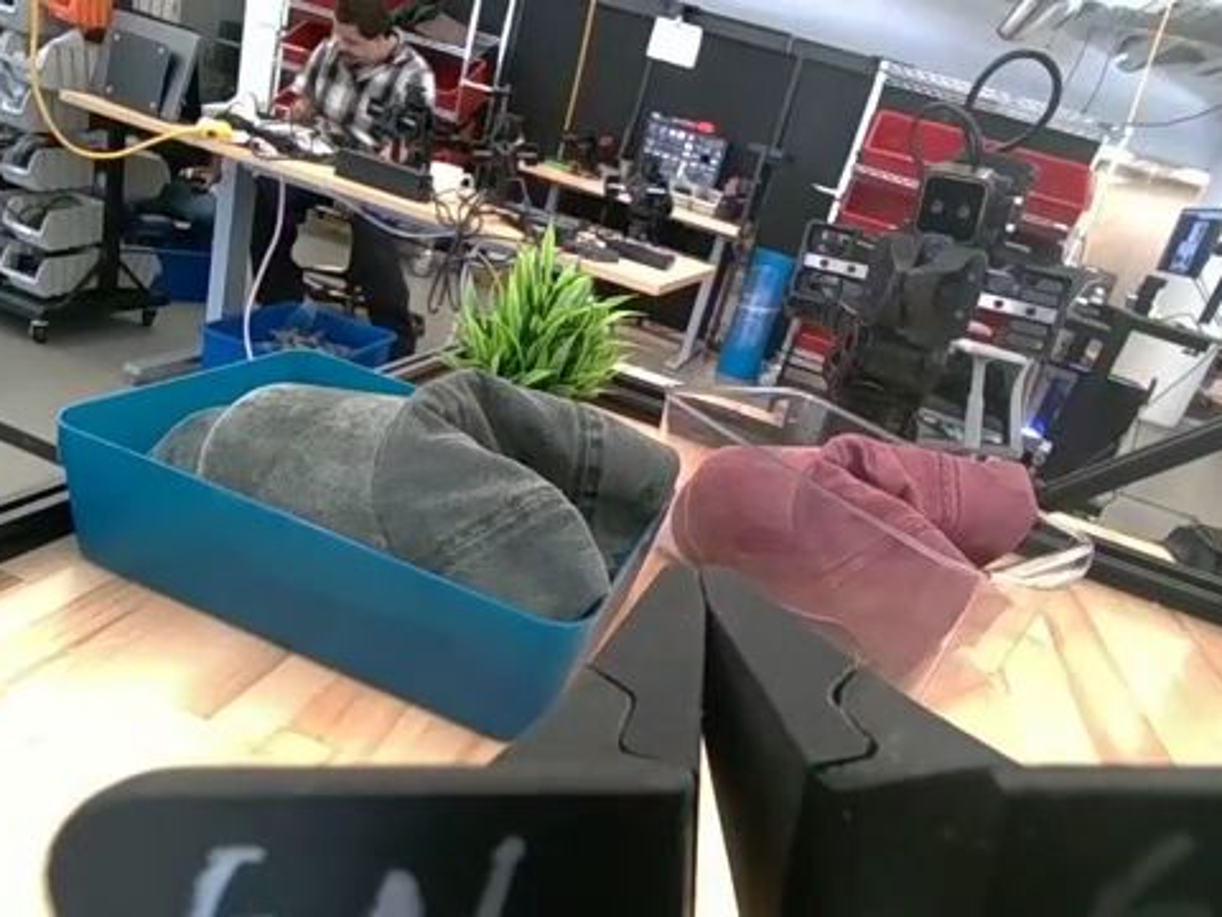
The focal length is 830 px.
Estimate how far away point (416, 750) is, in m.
0.327
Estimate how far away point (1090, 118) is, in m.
4.338
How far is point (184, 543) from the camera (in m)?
0.357
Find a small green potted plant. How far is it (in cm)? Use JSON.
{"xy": [535, 329], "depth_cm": 49.4}
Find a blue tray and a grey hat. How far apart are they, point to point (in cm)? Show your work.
Blue tray: pixel (355, 610), depth ≈ 34.1 cm
Grey hat: pixel (479, 475), depth ≈ 35.3 cm
Offset in the image plane ≈ 7.5 cm
Depth offset = 35.3 - 34.1 = 1.2 cm
Straight-line distance = sqrt(offset in the image plane^2 + depth offset^2) = sqrt(7.5^2 + 1.2^2) = 7.6 cm
